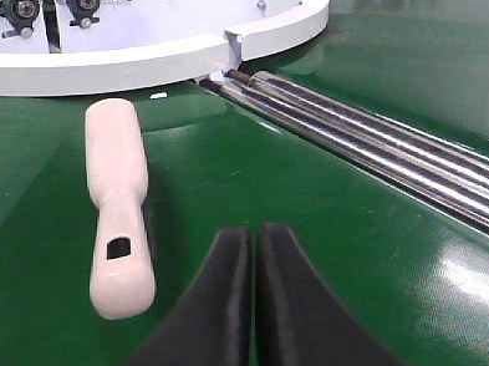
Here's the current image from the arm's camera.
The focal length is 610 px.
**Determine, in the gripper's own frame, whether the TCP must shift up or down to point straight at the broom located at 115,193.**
down

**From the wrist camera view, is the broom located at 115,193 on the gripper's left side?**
yes

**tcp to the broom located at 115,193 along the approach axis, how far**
21.1 centimeters

